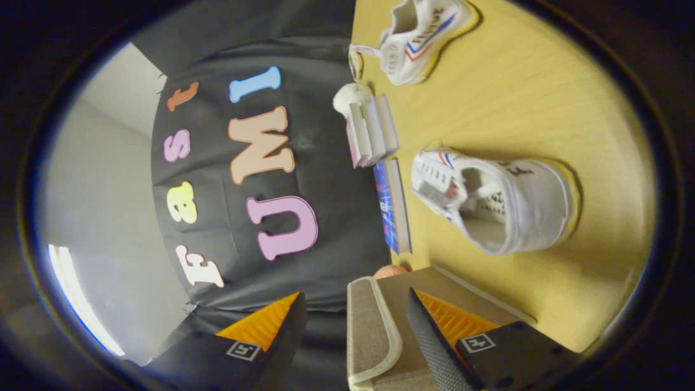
Prompt: Camera distance of the blue book seen at (x=392, y=206) (mm)? Roughly is fine.
Response: 526 millimeters.

Prompt: Camera distance of pixel (x=343, y=210) (mm)? Roughly is fine.
Response: 944 millimeters.

Prompt: Camera distance of pixel (x=196, y=309) (mm)? Roughly is fine.
Response: 895 millimeters.

Prompt: Camera distance of the white fluffy ball seen at (x=351, y=96) (mm)? Roughly is fine.
Response: 564 millimeters.

Prompt: Camera distance of pixel (x=294, y=142) (mm)? Roughly is fine.
Response: 933 millimeters.

Prompt: Camera distance of pixel (x=268, y=329) (mm)? Roughly is fine.
Response: 82 millimeters.

Prompt: Estimate how far from the lens pixel (x=426, y=127) is. Measure in mm. Roughly is fine.
Response: 314 millimeters.

